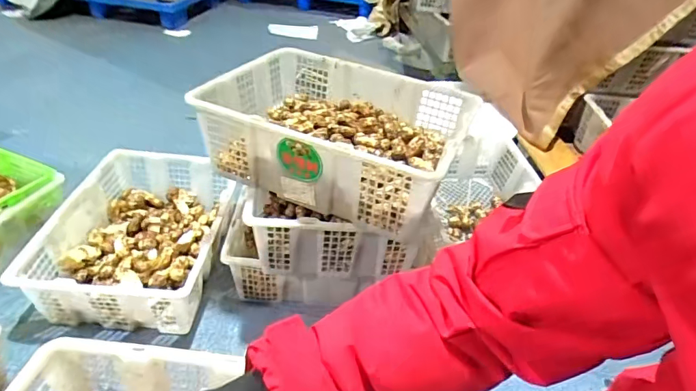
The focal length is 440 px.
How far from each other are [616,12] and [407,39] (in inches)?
43.69

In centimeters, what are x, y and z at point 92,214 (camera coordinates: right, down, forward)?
(-62.3, 4.6, 106.2)

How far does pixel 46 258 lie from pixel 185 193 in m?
0.359

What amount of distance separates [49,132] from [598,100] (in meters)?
1.990

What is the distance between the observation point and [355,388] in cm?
37.2

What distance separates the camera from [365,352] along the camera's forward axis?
0.382 m

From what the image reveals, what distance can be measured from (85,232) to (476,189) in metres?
1.092

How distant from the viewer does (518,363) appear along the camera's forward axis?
1.197 feet

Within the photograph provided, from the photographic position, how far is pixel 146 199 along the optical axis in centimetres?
113.6

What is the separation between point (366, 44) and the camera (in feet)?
7.312

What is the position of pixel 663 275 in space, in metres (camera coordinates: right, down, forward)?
(0.154, 0.039, 0.213)

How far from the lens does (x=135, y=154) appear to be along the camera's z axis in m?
1.142

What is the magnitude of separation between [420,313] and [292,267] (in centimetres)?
48.7

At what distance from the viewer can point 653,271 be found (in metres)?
0.219

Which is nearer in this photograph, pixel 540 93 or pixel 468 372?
pixel 468 372

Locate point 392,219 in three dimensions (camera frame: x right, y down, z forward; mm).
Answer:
(73, 40, 712)

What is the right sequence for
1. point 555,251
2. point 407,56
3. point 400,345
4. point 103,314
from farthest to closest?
1. point 407,56
2. point 103,314
3. point 400,345
4. point 555,251

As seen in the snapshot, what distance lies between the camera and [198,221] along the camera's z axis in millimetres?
1131

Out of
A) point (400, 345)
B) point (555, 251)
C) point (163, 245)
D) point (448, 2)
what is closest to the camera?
point (555, 251)

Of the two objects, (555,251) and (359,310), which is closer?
(555,251)

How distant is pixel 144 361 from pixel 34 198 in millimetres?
706

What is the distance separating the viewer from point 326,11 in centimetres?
247.0
